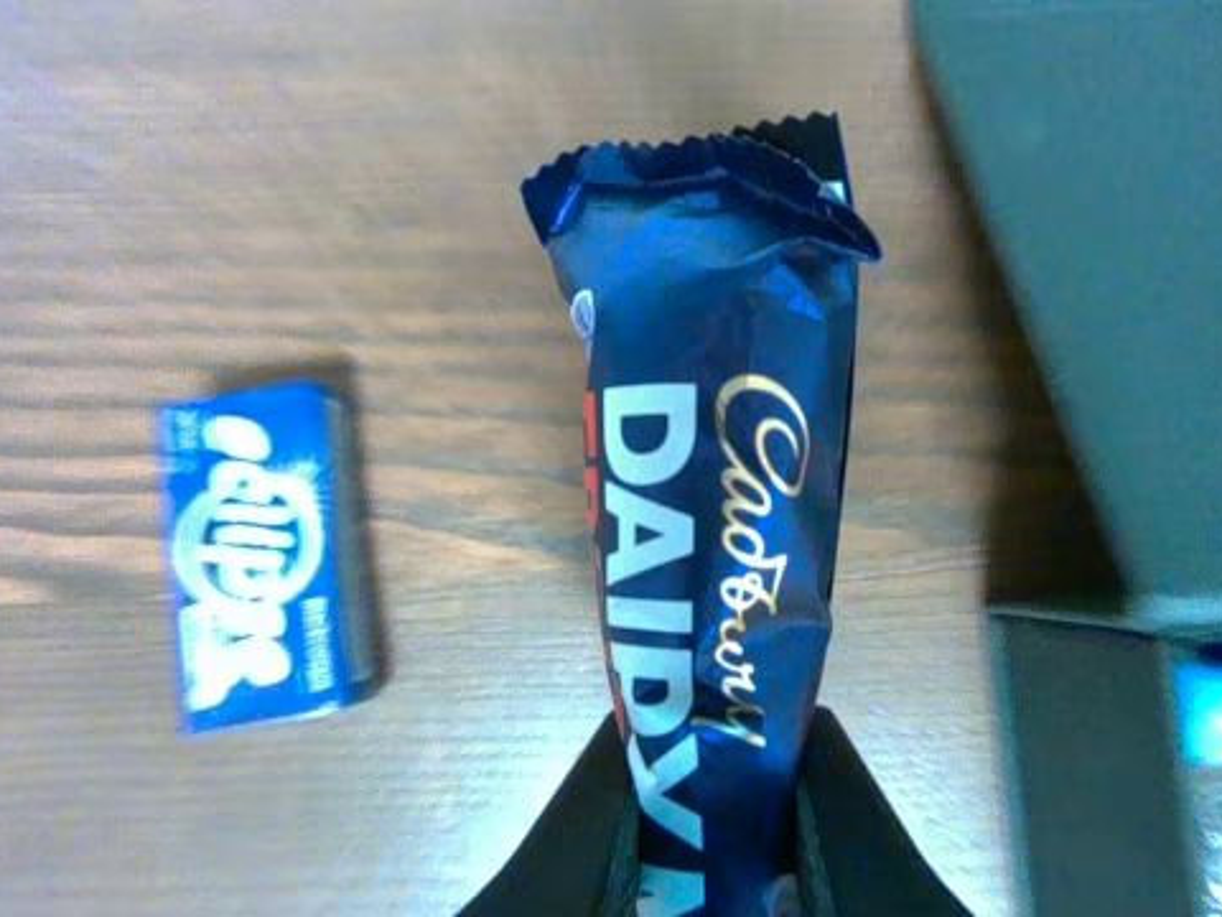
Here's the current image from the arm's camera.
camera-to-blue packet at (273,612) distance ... 18.6 cm
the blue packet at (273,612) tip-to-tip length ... 7.5 cm
